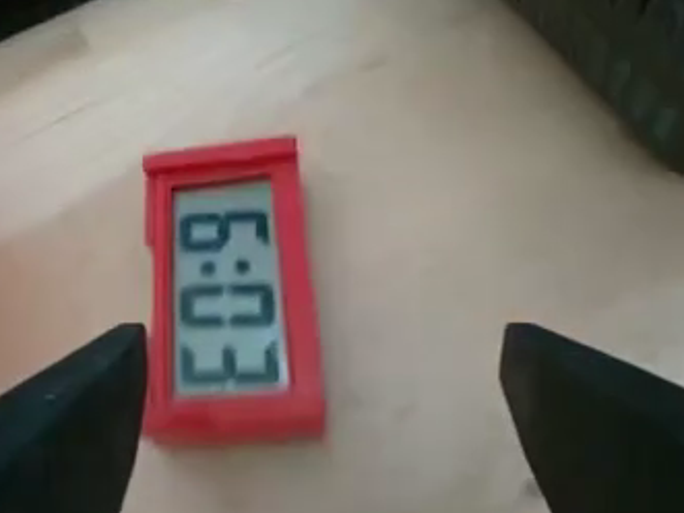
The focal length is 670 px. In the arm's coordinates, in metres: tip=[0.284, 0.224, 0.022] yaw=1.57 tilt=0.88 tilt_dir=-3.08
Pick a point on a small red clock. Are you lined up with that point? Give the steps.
Small red clock: at (236, 288)
Spot straight below the gripper: (321, 378)
Error right in the picture: about -0.016 m
Error up in the picture: about 0.020 m
Picture right, in the arm's axes = (cos(yaw), sin(yaw)) = (cos(1.57), sin(1.57)) = (0.001, 1.000)
Picture up, in the arm's axes = (-sin(yaw), cos(yaw)) = (-1.000, 0.001)
Move = error right * picture right + error up * picture up = -0.016 * (0.001, 1.000) + 0.020 * (-1.000, 0.001) = (-0.020, -0.016) m
New position = tip + move = (0.284, 0.224) + (-0.020, -0.016) = (0.264, 0.208) m
Length of the move = sqrt((-0.020)^2 + (-0.016)^2) = 0.026 m
Lined up (within 0.02 m)? 0.026 >= 0.02, so no
